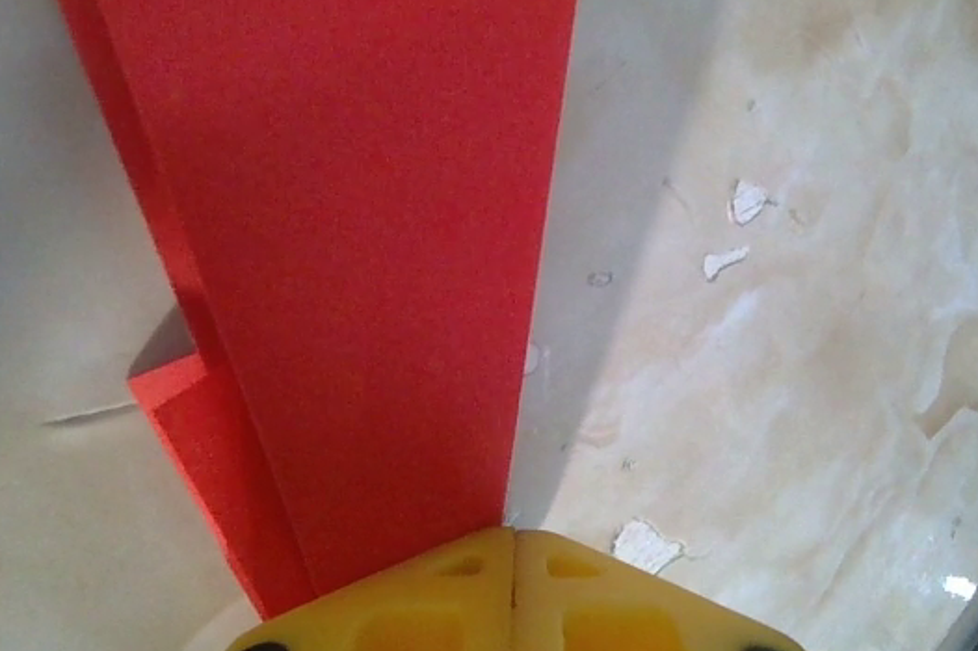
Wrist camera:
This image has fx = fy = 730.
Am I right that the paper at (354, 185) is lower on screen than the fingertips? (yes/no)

No

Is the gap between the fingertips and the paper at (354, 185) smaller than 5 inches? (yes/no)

Yes

